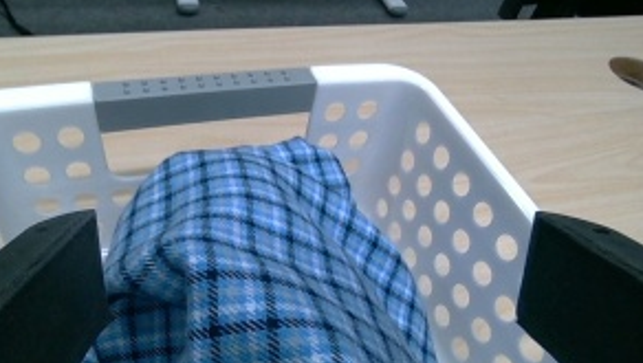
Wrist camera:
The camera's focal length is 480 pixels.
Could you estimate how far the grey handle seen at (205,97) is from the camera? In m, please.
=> 0.167 m.
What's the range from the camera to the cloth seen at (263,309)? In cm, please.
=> 8.8 cm.
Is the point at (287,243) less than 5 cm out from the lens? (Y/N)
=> N.
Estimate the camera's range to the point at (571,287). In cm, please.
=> 9.0 cm.
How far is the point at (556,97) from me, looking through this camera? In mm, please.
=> 356 mm.
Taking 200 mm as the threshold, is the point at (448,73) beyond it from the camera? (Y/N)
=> Y.
